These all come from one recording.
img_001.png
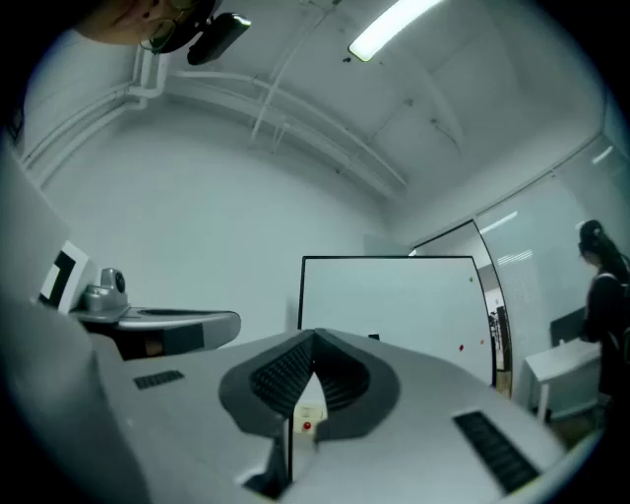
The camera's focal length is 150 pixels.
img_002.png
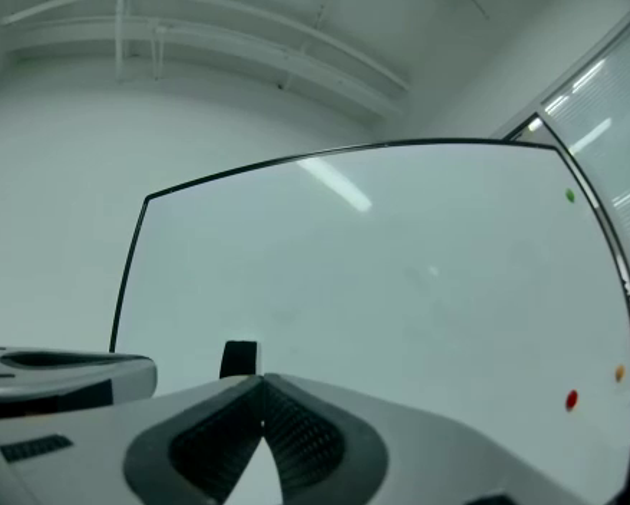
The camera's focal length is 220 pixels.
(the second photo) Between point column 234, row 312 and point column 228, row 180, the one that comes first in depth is point column 234, row 312.
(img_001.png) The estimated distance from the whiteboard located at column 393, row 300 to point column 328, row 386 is 758 mm.
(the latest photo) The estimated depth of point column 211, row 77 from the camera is 1395 mm.
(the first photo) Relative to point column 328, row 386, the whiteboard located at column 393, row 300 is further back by 624 mm.
